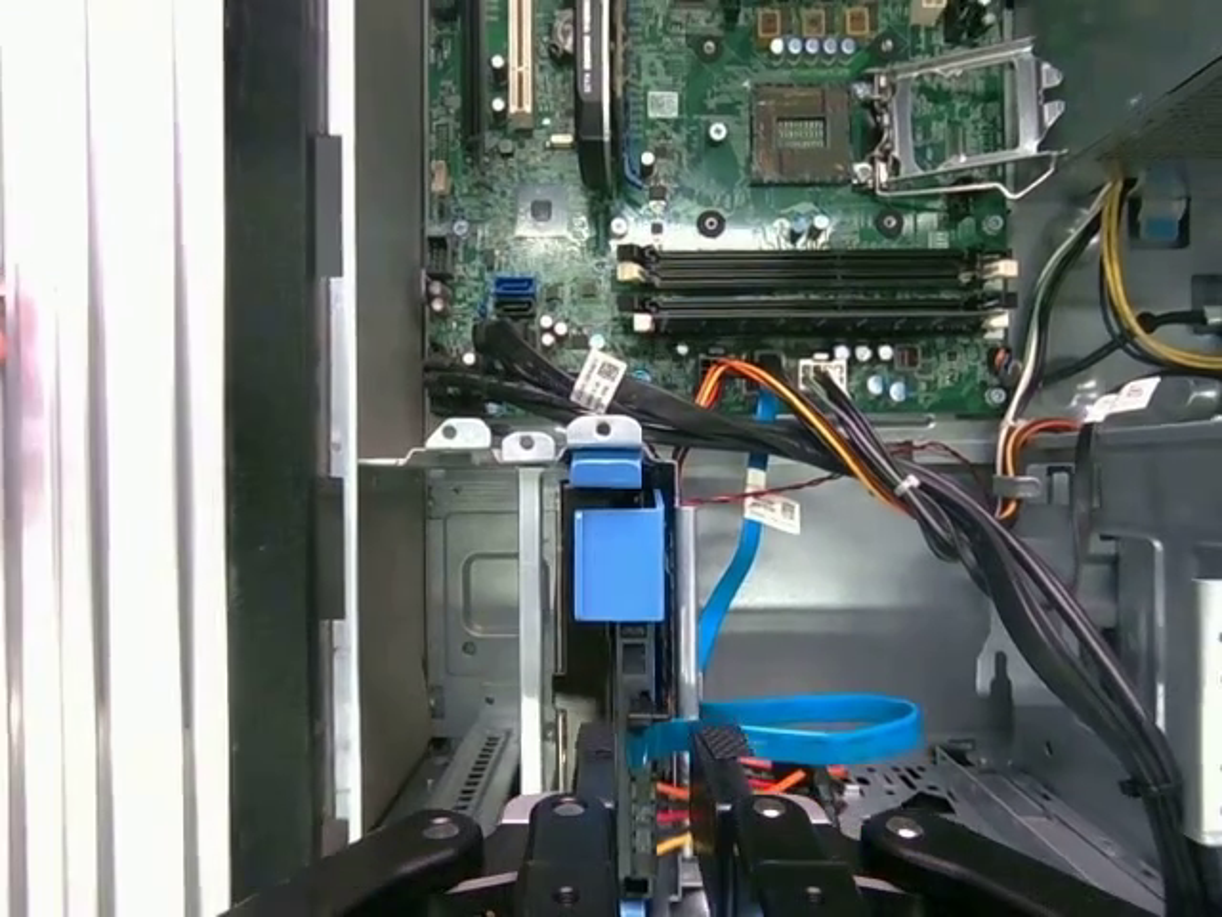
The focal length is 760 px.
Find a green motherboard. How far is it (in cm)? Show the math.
Position in the image: (739, 142)
Edges: (430, 208), (1005, 208)
Apparent size = 1005 - 430 = 575 px
Real size ~ 24.3 cm
Depth = focal length * real size / apparent size = 760 * 24.3 / 575 = 32.1 cm
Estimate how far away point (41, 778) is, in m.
0.34
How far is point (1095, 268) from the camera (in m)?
0.32
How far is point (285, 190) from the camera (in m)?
0.16
